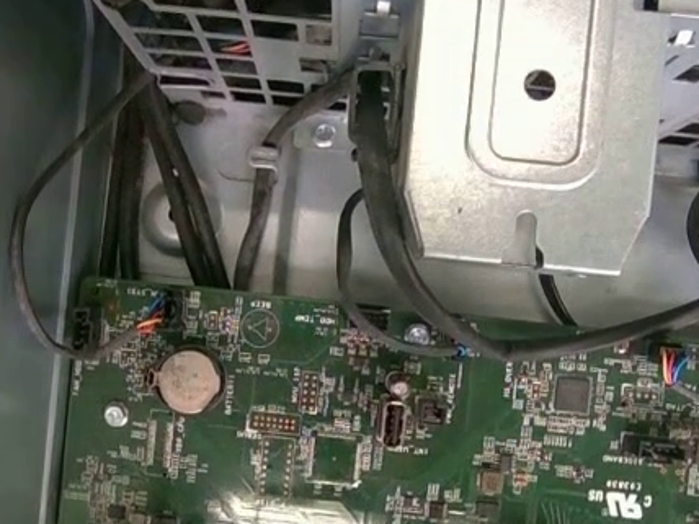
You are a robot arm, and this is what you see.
Estimate the distance between the camera and the spot at pixel 414,399. Report lengths in cm.
I'd estimate 20.6 cm.
Measure the spot at pixel 93,270 to the spot at pixel 588,333, straight line. Report lengths in cm.
Approximately 16.2 cm.
Distance of the green board seen at 335,459 relative to the spot at pixel 595,456? Report lengths in cm.
Best guess: 8.4 cm.
How far does the spot at pixel 595,456 lie from the point of view of this shot? Report lengths in cm.
Estimated at 20.8 cm.
Estimate the distance between the camera and the green board seen at 335,459. Report lengths in cm.
About 20.5 cm from the camera.
Measure the straight-line distance from the spot at pixel 414,399 to the spot at pixel 276,160. Report lengths in cm.
Looks like 9.2 cm.
Tell me how far into the scene the spot at pixel 276,160 sits, measured from the camera. Report lengths in cm.
About 22.4 cm from the camera.
